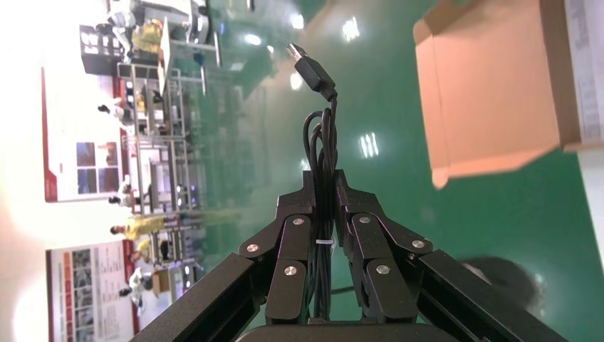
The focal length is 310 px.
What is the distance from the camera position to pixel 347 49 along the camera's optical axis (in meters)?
0.825

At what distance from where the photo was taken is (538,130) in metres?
0.398

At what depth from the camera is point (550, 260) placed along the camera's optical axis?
43.8cm

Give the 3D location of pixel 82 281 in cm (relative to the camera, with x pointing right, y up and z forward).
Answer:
(-397.1, -193.1, 553.3)

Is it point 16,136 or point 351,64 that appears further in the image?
point 16,136

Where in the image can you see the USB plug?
(310,68)

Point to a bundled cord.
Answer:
[322, 136]

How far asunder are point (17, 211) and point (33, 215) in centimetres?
23.8

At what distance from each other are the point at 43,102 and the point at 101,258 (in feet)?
10.068

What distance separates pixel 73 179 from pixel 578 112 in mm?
7082

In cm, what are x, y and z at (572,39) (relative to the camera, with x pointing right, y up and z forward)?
(34.2, 17.2, 39.1)

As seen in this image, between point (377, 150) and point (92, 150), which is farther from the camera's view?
point (92, 150)

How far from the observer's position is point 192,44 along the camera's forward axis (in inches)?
165.73

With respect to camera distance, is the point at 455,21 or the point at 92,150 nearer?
the point at 455,21

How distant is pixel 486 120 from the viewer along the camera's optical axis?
46.5 centimetres

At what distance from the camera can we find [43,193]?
18.185ft

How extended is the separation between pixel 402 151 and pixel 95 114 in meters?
6.868

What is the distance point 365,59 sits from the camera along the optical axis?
763mm

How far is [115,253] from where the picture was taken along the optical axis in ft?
18.877
